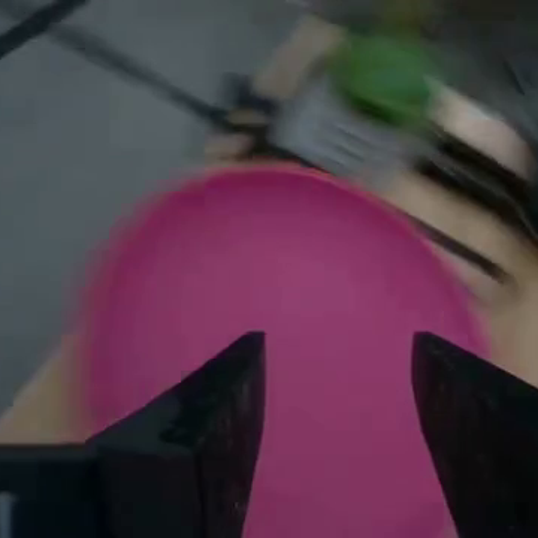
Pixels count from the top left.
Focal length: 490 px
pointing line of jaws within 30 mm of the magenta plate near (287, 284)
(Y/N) N.
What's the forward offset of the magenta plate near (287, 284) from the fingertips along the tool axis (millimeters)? 146
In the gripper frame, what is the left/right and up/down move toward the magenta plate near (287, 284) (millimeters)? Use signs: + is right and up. (-20, -39)
